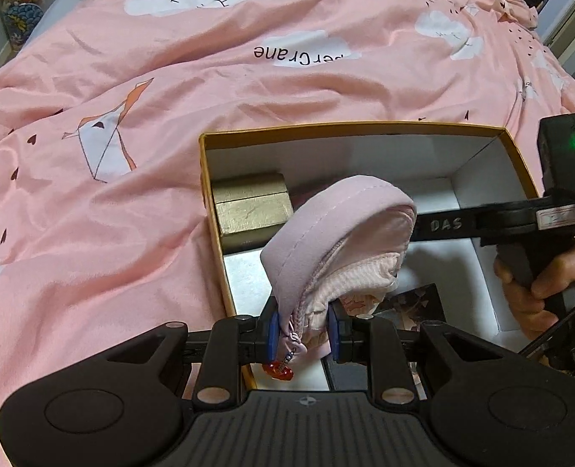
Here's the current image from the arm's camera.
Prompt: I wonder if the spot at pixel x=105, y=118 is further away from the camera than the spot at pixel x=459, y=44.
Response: no

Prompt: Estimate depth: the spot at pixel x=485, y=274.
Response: 0.319m

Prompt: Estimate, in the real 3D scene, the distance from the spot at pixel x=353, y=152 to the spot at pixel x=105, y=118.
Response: 0.241m

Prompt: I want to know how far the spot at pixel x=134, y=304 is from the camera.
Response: 0.194m

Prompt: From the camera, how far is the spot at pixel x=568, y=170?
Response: 0.130m

